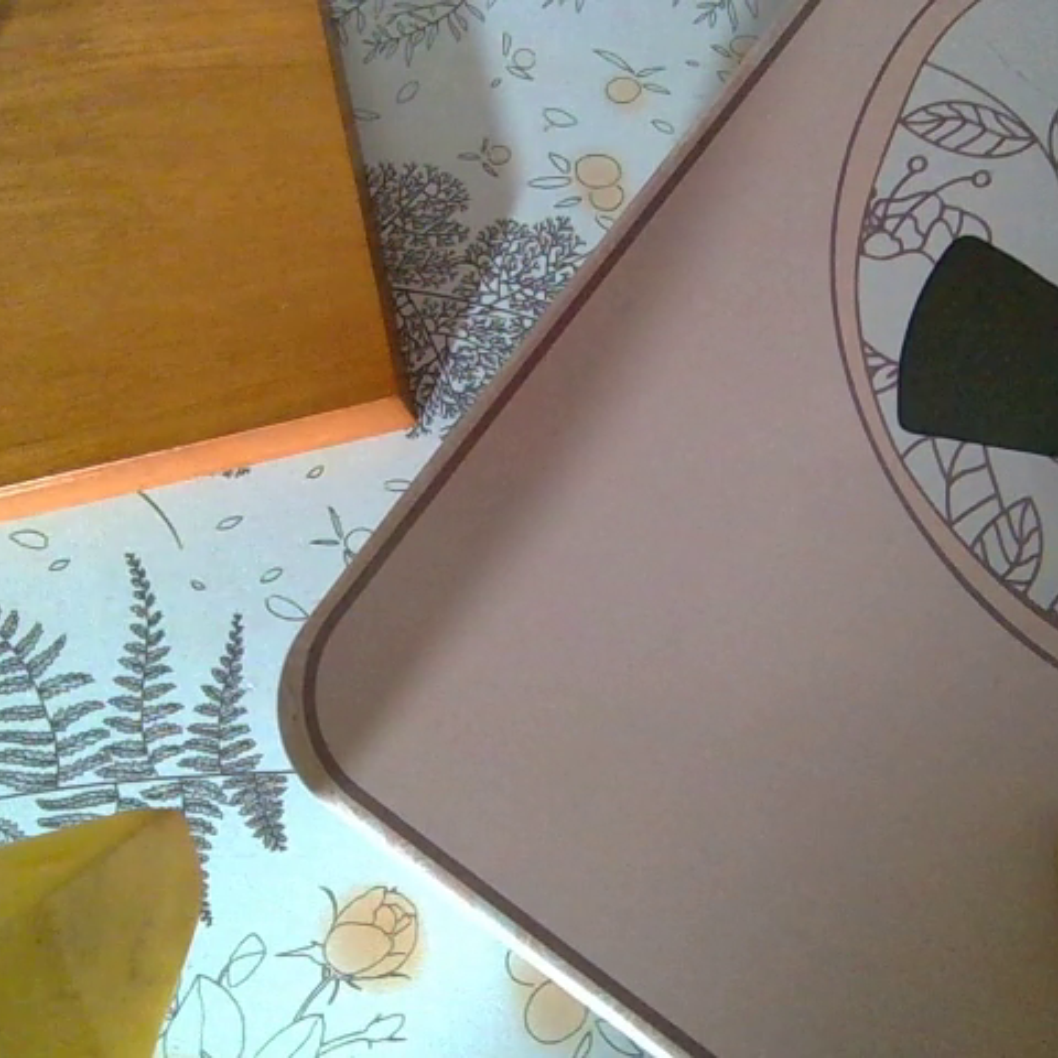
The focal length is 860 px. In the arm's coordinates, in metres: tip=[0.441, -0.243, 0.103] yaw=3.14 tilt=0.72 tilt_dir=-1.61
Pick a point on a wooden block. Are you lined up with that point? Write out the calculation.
Wooden block: pixel (155, 307)
Going straight down, the gripper lands at: (623, 843)
Error right in the image: about -0.095 m
Error up in the image: about 0.104 m
Image right, in the arm's axes = (cos(yaw), sin(yaw)) = (cos(3.14), sin(3.14)) = (-1.000, 0.002)
Image up, in the arm's axes = (-sin(yaw), cos(yaw)) = (-0.002, -1.000)
Move = error right * image right + error up * image up = -0.095 * (-1.000, 0.002) + 0.104 * (-0.002, -1.000) = (0.095, -0.104) m
New position = tip + move = (0.441, -0.243) + (0.095, -0.104) = (0.536, -0.347) m
Distance to move = sqrt(0.095^2 + (-0.104)^2) = 0.141 m
Lined up (within 0.02 m)? 0.141 >= 0.02, so no
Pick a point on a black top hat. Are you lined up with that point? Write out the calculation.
Black top hat: pixel (1008, 364)
Going straight down, the gripper lands at: (623, 843)
Error right in the image: about 0.051 m
Error up in the image: about 0.057 m
Image right, in the arm's axes = (cos(yaw), sin(yaw)) = (cos(3.14), sin(3.14)) = (-1.000, 0.002)
Image up, in the arm's axes = (-sin(yaw), cos(yaw)) = (-0.002, -1.000)
Move = error right * image right + error up * image up = 0.051 * (-1.000, 0.002) + 0.057 * (-0.002, -1.000) = (-0.051, -0.057) m
New position = tip + move = (0.441, -0.243) + (-0.051, -0.057) = (0.390, -0.300) m
Distance to move = sqrt((-0.051)^2 + (-0.057)^2) = 0.076 m
Lined up (within 0.02 m)? 0.076 >= 0.02, so no
